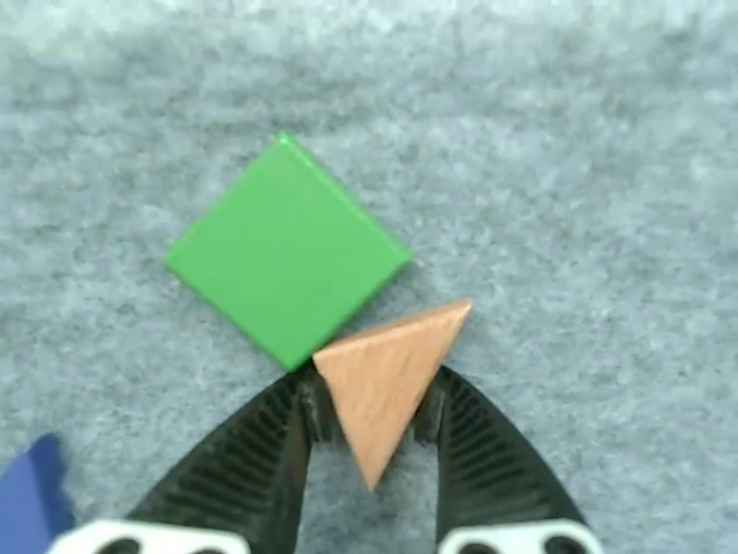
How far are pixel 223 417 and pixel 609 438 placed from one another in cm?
9.2

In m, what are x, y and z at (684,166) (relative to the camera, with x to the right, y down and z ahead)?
(0.063, -0.023, 0.109)

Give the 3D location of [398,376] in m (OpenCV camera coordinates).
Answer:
(0.003, 0.020, 0.104)

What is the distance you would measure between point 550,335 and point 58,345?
0.360 feet

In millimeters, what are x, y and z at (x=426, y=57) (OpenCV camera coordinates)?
(8, -43, 102)

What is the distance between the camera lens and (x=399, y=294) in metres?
0.114

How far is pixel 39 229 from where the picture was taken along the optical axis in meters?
0.108

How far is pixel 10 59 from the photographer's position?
3.93 inches

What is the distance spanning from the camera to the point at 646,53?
10.3cm

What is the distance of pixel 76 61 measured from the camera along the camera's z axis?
0.329ft

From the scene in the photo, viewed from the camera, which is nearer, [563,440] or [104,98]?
[104,98]

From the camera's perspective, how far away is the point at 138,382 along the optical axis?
0.118 metres

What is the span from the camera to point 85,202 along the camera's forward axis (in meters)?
0.107

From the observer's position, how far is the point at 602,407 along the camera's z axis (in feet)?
0.406

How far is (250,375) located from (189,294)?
23 millimetres

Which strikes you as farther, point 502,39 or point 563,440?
point 563,440

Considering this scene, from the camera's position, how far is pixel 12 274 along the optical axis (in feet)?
0.363

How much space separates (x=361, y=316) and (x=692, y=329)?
0.076 meters

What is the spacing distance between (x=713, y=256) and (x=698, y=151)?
2.4 centimetres

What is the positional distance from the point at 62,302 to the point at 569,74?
11.6 centimetres
